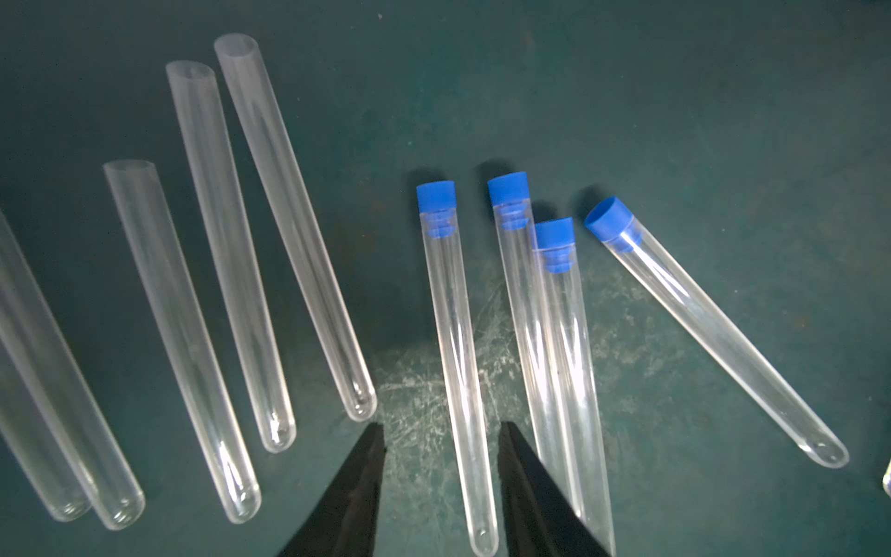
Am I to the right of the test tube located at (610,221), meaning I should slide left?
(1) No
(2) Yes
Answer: 1
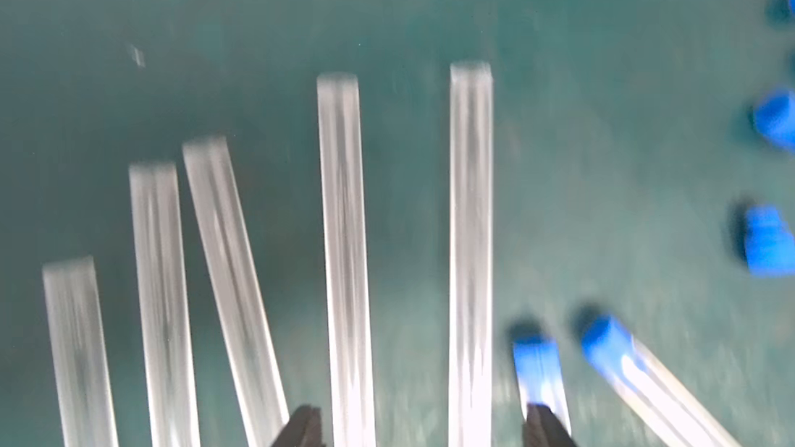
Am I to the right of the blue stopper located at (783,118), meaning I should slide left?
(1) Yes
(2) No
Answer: 2
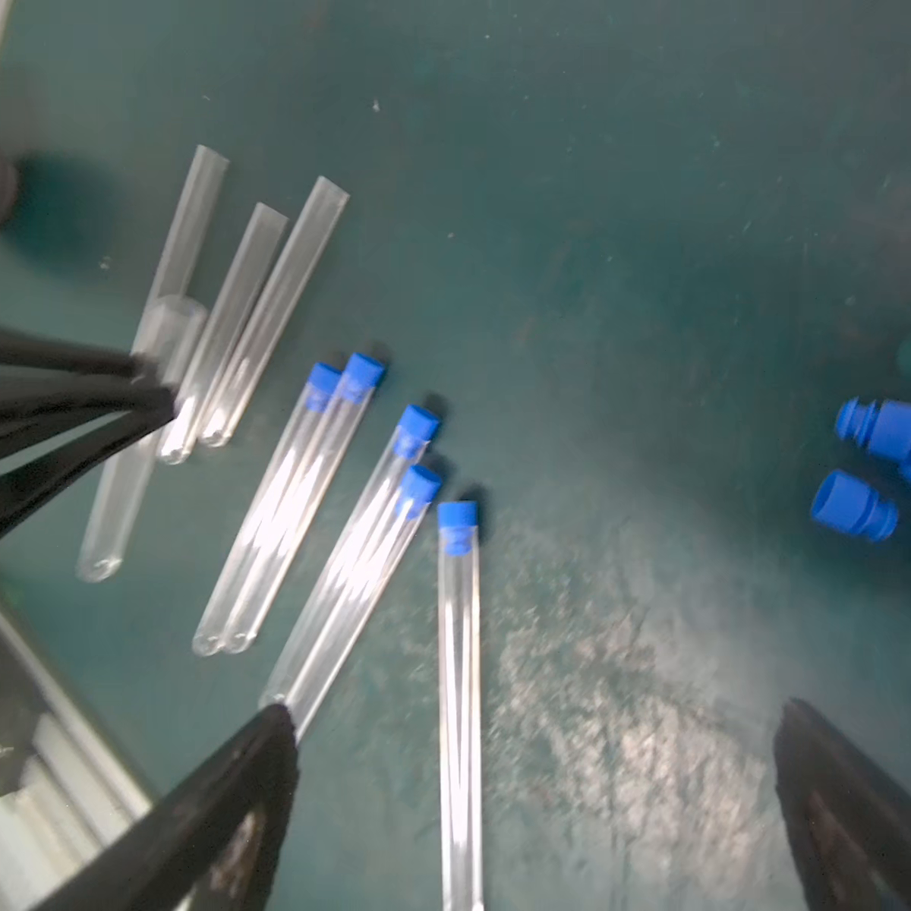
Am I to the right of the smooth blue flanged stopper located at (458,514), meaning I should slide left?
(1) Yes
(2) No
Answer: 1
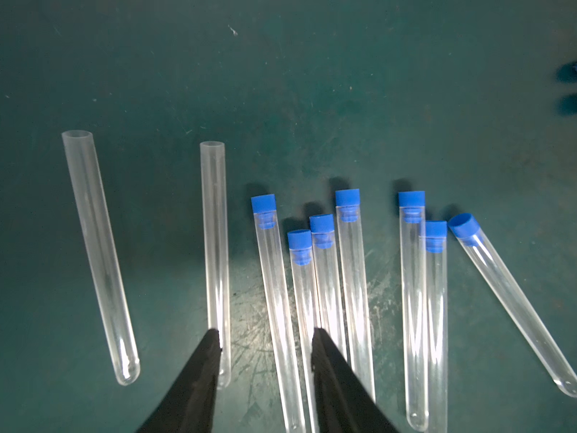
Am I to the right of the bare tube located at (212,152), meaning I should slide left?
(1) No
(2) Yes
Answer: 2
